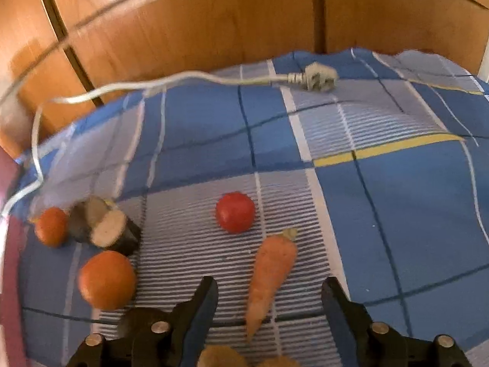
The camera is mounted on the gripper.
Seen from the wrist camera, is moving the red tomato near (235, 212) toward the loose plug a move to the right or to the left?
right
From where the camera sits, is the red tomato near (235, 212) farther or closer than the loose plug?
closer
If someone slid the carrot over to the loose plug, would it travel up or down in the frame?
up
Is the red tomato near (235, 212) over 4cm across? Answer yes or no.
no
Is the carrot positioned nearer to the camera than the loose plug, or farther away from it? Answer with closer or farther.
closer
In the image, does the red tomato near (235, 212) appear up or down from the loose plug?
down
